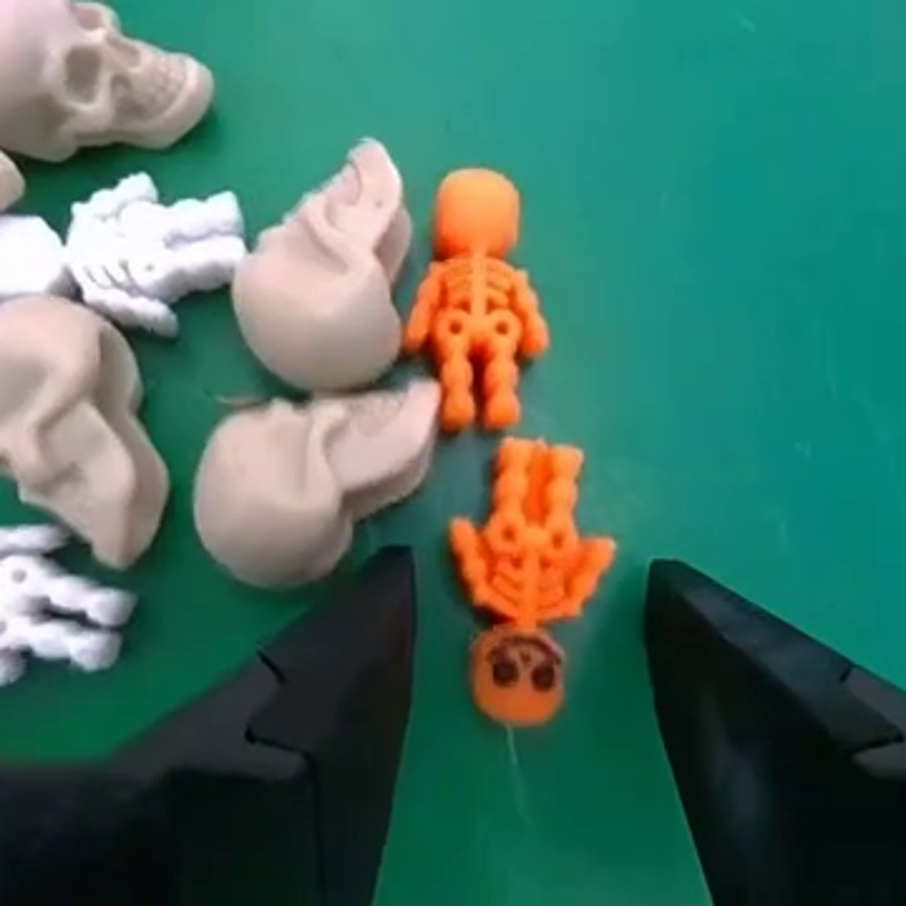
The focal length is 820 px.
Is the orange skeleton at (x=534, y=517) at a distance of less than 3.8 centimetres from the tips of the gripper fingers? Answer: yes
